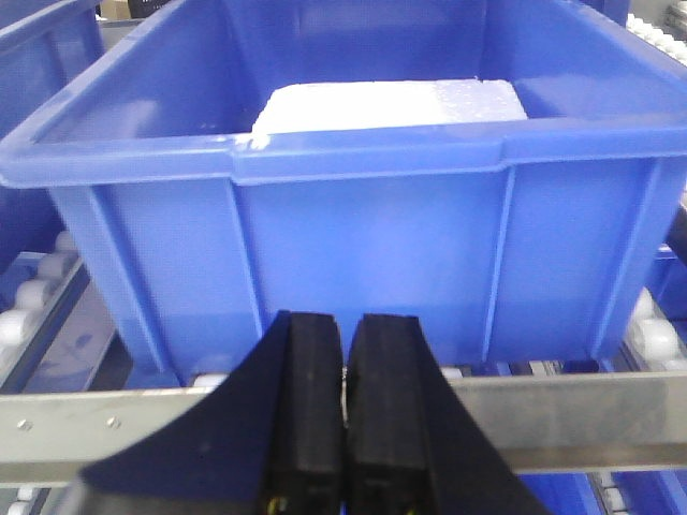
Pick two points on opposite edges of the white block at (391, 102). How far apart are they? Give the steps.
Real size: about 24.9 cm
Edge pixels: (262, 110), (517, 95)
Size in the image = sqrt((517 - 262)^2 + (110 - 95)^2) = 255 px
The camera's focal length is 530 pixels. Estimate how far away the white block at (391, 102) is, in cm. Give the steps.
Depth = focal length * real size / size in the image = 530 * 24.9 / 255 = 51.8 cm
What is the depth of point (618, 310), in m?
0.313
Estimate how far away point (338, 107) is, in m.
0.504
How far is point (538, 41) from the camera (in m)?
0.466
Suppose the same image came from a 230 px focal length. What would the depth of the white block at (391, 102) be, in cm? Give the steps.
Depth = focal length * real size / size in the image = 230 * 24.9 / 255 = 22.5 cm
